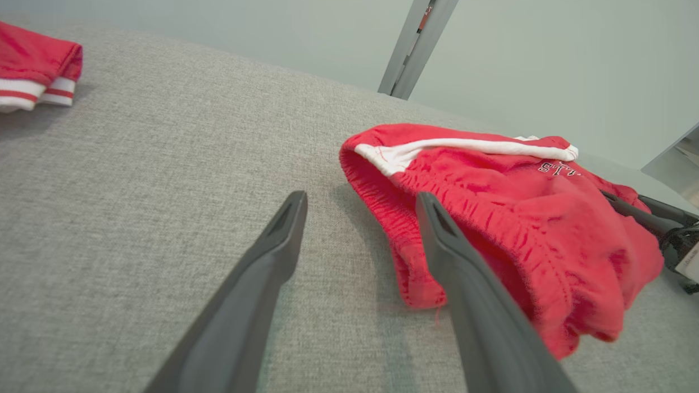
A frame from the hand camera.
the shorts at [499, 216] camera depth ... 10.9 cm
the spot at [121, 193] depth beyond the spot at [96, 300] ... 2.8 cm
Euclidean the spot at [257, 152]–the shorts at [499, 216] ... 13.4 cm
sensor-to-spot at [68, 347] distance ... 8.5 cm
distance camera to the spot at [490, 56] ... 55.9 cm
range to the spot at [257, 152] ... 16.6 cm
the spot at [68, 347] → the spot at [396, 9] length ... 58.7 cm
